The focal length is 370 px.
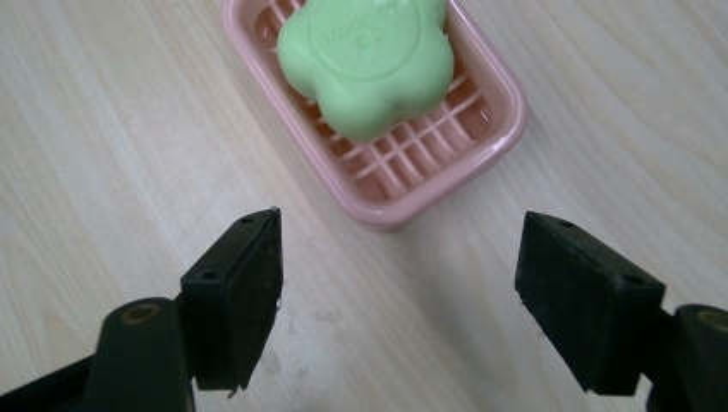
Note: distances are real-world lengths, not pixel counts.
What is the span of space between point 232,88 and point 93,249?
10.5 cm

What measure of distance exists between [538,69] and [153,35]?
0.191m

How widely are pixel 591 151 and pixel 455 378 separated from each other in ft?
0.395

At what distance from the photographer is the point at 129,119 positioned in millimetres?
187

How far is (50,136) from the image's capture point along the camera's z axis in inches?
7.42

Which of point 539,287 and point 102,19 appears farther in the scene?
point 102,19

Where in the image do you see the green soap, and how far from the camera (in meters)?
[368, 60], 0.127 meters

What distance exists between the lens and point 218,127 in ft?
0.600

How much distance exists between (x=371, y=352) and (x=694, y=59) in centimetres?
19.9

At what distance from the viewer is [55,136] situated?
0.618 feet

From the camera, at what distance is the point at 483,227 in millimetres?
171

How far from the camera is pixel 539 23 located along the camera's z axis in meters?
0.175

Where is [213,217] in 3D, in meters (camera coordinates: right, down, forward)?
(-0.072, 0.006, 0.180)

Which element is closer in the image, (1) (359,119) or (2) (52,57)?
(1) (359,119)

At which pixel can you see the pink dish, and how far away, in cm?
(447, 169), 14.3 cm

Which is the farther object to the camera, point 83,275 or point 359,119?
point 83,275

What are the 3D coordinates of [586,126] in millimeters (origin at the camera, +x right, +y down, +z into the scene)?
(103, -37, 171)

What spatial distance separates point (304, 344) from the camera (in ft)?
0.568

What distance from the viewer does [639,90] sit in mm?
170
